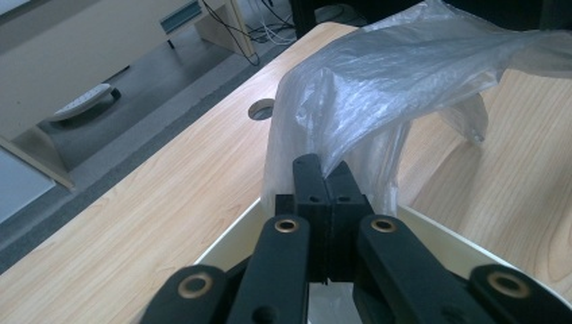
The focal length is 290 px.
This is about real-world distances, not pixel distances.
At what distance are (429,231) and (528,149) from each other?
0.258 metres

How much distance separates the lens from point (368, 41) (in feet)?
0.516

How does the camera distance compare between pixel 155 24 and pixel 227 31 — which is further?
pixel 227 31

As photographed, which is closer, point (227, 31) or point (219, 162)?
point (219, 162)

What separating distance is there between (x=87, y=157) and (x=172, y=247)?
1.458 meters

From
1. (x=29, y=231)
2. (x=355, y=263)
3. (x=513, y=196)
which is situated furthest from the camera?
(x=29, y=231)

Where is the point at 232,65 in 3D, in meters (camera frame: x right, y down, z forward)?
(-0.314, -0.558, 1.693)

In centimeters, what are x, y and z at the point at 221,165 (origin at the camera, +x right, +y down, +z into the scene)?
(-8.9, 0.5, 40.3)

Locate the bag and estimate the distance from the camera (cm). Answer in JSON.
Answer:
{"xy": [397, 74], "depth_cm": 11.8}

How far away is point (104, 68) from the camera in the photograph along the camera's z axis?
1259 mm

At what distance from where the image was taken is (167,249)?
13.40 inches

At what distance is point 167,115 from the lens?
1.544m

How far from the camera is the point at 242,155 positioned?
404mm

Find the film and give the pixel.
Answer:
(332, 124)

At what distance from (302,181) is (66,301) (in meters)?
0.380

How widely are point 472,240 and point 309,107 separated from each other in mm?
234

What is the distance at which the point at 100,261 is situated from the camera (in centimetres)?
35.3

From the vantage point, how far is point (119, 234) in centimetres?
37.2

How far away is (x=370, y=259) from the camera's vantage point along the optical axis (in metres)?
0.065
